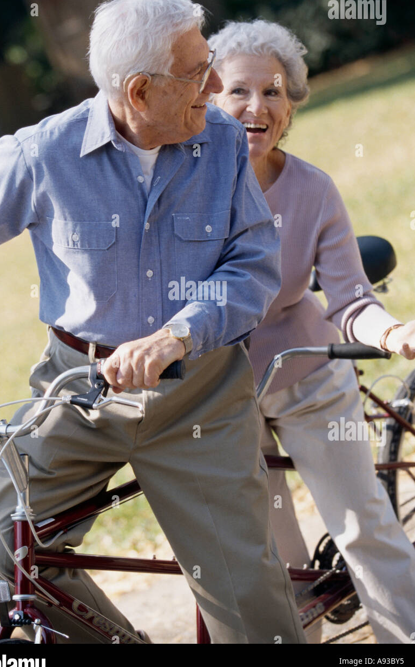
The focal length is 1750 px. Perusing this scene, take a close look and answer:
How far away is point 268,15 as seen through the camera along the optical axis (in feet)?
143

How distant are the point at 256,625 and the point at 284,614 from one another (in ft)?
0.36

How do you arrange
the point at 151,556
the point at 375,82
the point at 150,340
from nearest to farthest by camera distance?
1. the point at 150,340
2. the point at 151,556
3. the point at 375,82

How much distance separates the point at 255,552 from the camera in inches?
188

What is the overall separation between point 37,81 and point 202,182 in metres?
45.4

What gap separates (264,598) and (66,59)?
43.4m

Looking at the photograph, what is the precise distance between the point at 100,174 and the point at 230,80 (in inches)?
52.4

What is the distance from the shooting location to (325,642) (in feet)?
20.4

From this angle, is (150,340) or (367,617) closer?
(150,340)

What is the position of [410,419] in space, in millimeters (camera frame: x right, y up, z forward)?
(801, -341, 6922)

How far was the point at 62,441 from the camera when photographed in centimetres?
472

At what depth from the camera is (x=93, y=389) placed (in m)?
4.16

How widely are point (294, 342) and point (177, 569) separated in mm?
945

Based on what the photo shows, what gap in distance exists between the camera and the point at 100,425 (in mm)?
4681

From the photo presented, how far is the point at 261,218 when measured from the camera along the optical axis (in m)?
4.76

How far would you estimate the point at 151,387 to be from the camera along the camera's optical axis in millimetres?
4102

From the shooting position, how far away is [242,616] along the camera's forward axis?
15.9 ft

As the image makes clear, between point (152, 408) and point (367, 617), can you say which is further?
point (367, 617)

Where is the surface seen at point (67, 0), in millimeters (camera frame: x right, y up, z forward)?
(-3723, 8897, 46584)

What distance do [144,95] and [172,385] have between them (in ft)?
2.51

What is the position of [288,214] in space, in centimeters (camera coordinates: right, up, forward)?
(26, 39, 570)
